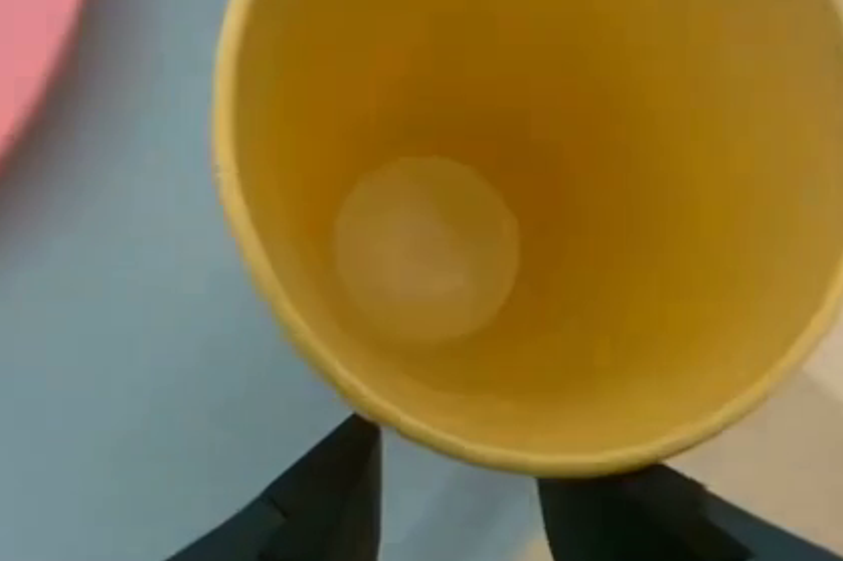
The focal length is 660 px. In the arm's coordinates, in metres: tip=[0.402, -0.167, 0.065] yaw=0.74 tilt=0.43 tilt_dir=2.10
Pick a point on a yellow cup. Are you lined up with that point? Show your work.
Yellow cup: at (548, 202)
Going straight down, the gripper lands at: (417, 427)
Gap right in the picture ~ 0.021 m
Gap up in the picture ~ 0.048 m
Picture right, in the arm's axes = (cos(yaw), sin(yaw)) = (cos(0.74), sin(0.74)) = (0.738, 0.674)
Picture up, in the arm's axes = (-sin(yaw), cos(yaw)) = (-0.674, 0.738)
Move = gap right * picture right + gap up * picture up = 0.021 * (0.738, 0.674) + 0.048 * (-0.674, 0.738) = (-0.017, 0.050) m
Target = tip + move = (0.402, -0.167) + (-0.017, 0.050) = (0.385, -0.117) m
Distance to move = sqrt((-0.017)**2 + 0.050**2) = 0.053 m
Lined up (within 0.02 m)? 0.053 >= 0.02, so no
